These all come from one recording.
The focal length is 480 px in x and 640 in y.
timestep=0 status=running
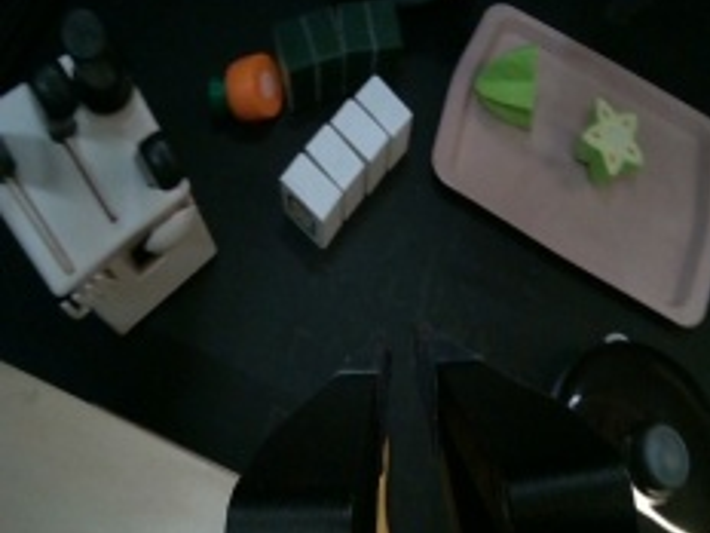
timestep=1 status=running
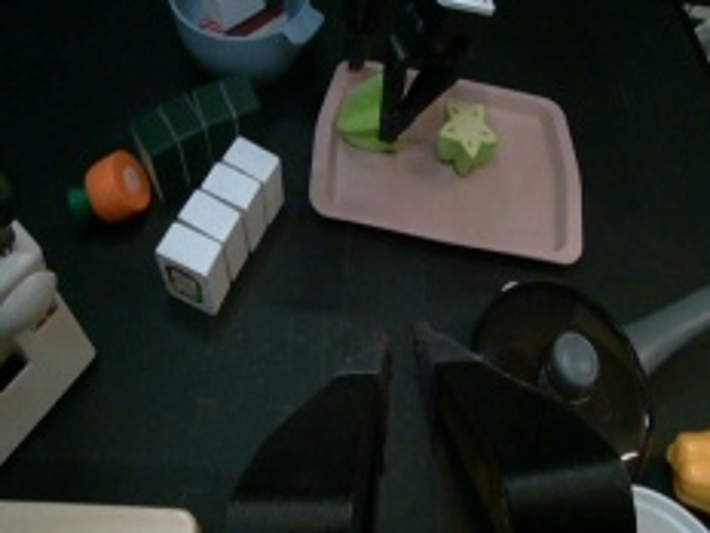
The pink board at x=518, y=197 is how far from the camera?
0.382 m
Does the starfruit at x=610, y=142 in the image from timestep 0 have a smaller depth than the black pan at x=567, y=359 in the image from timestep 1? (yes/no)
no
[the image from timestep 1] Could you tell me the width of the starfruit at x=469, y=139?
0.042 m
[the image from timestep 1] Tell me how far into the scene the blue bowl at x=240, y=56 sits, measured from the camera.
0.366 m
